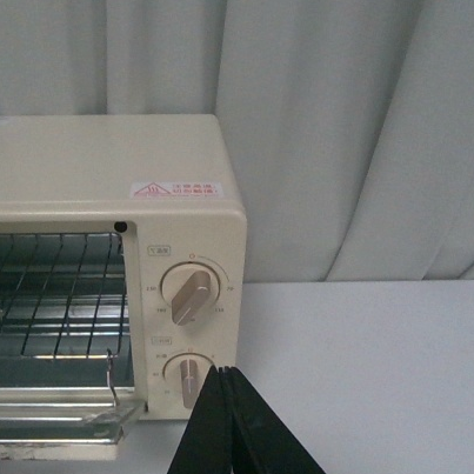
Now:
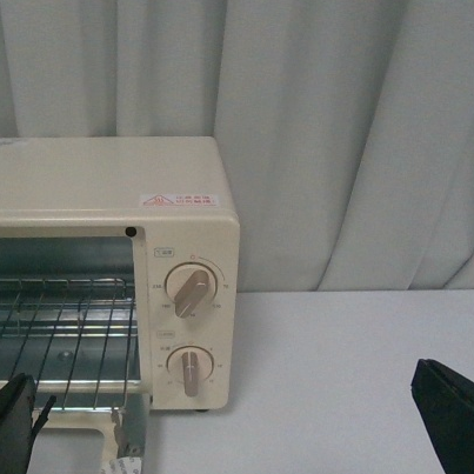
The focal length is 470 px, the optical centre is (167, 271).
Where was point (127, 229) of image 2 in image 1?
[116, 224]
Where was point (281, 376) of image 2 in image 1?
[288, 378]
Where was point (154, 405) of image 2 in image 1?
[150, 415]
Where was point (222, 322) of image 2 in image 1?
[225, 328]
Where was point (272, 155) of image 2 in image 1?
[279, 135]
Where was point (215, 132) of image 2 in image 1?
[217, 111]
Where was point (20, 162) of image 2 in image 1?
out of view
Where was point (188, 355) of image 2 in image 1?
[187, 364]
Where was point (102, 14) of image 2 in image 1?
out of view
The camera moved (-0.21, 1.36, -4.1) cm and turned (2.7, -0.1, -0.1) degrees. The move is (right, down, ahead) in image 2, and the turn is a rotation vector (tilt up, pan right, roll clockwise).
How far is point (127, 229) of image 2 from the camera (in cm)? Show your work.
In image 1: (116, 224)
Lens distortion: small
Without the rotation = (116, 224) rotated by (-2.7, 0.1, 0.1) degrees = (117, 246)
Disparity in y = 246 − 229 = 17 px
Pixels from centre = 246 − 271 = -25 px
Depth = (focal length × move down − pixels from centre × move ahead) / disparity = (470 × 1.36 − (-25) × (-4.1)) / 17 = (639.2 − 102.5) / 17 = 536.7 / 17 = 31.6 cm
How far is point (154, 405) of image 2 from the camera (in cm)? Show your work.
In image 1: (150, 415)
Lens distortion: small
Without the rotation = (150, 415) rotated by (-2.7, 0.1, 0.1) degrees = (150, 440)
Disparity in y = 440 − 405 = 35 px
Pixels from centre = 440 − 271 = 169 px
Depth = (focal length × move down − pixels from centre × move ahead) / disparity = (470 × 1.36 − 169 × (-4.1)) / 35 = (639.2 − (-692.9)) / 35 = 1332.1 / 35 = 38.1 cm
